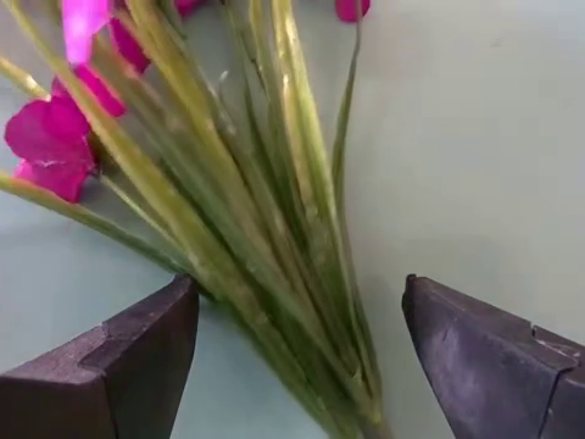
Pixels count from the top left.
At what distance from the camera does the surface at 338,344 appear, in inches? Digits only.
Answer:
4.1
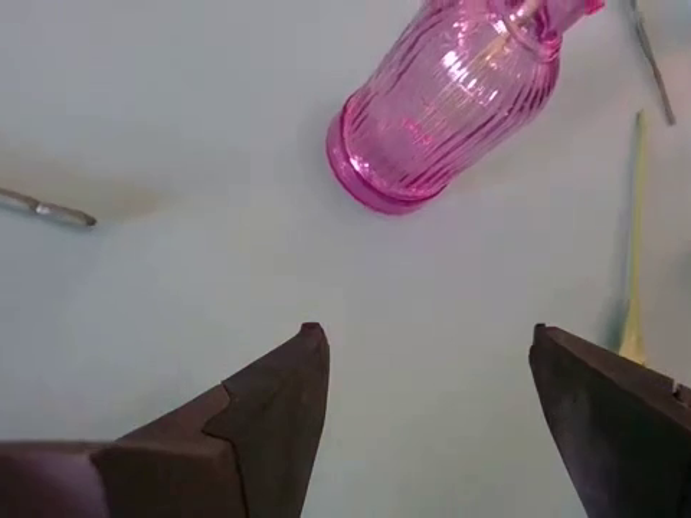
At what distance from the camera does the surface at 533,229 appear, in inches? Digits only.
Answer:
10.9
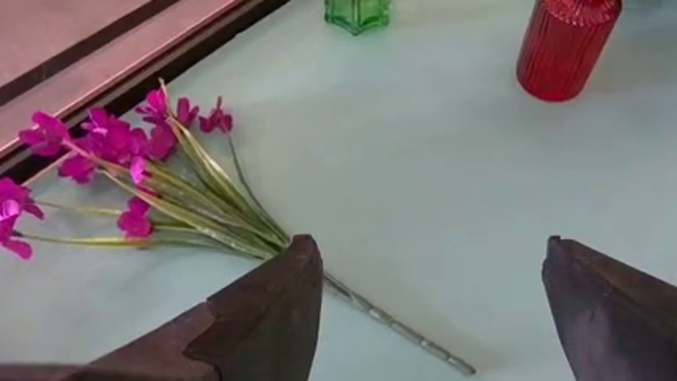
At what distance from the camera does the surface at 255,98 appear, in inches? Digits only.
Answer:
16.9
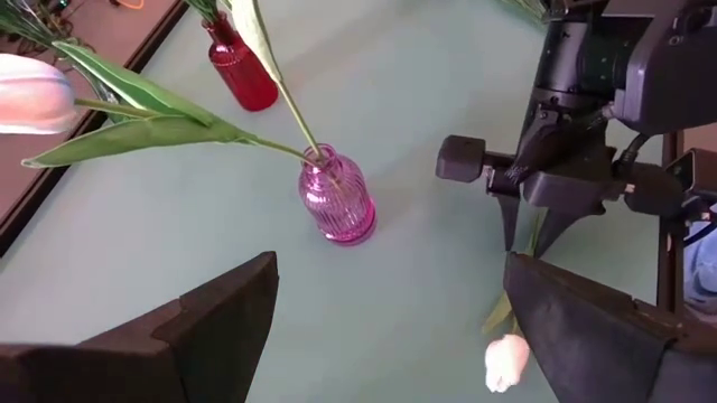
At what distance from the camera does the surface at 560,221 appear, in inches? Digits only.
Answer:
12.3
